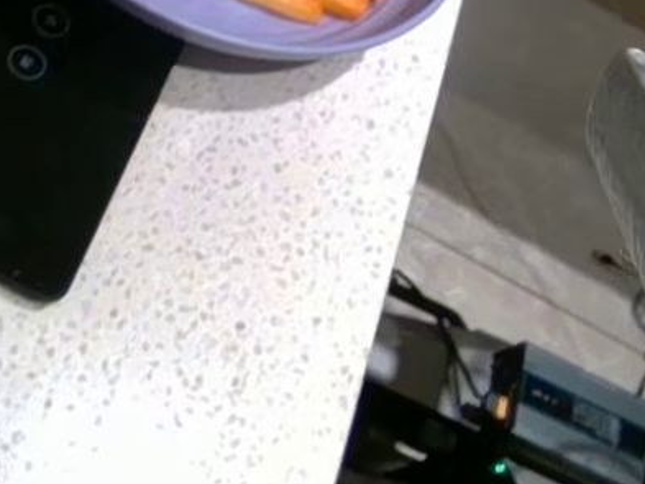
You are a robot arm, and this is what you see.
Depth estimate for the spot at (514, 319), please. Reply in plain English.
Looking through the camera, the spot at (514, 319) is about 53.7 in away.
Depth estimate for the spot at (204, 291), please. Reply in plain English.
Looking through the camera, the spot at (204, 291) is about 13.4 in away.
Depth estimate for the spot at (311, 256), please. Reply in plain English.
Looking through the camera, the spot at (311, 256) is about 14.5 in away.
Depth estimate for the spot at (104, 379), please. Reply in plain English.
Looking through the camera, the spot at (104, 379) is about 12.2 in away.
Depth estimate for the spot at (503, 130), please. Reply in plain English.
Looking through the camera, the spot at (503, 130) is about 57.6 in away.
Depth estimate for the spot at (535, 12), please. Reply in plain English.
Looking through the camera, the spot at (535, 12) is about 62.1 in away.
